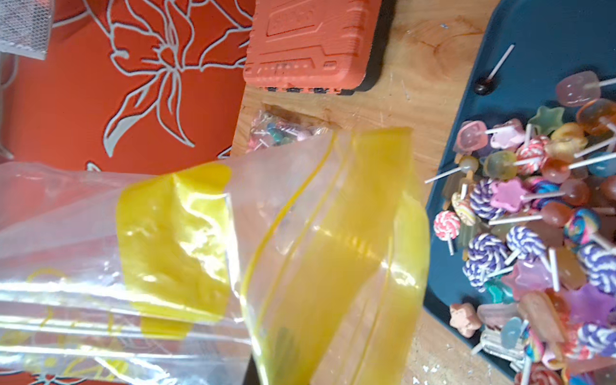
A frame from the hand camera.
[request] is the spot at pixel (460, 249) behind the candies at (598, 232) depth-wise
A. Yes
B. No
[reply] A.
[request] Need to know the nearer one: the spot at pixel (392, 105) or the spot at pixel (556, 45).
A. the spot at pixel (556, 45)
B. the spot at pixel (392, 105)
[reply] A.
[request] Hey, which is nearer the camera, the spot at pixel (209, 144) or the spot at pixel (487, 174)?
A. the spot at pixel (487, 174)
B. the spot at pixel (209, 144)
[reply] A.
[request] At what distance from the camera does the spot at pixel (522, 274) appear?
A. 12.1 centimeters
B. 22.3 centimeters
[reply] B.
[request] The spot at pixel (571, 156) is how far from the camera?
A. 13.2 centimeters
B. 21.9 centimeters
[reply] B.
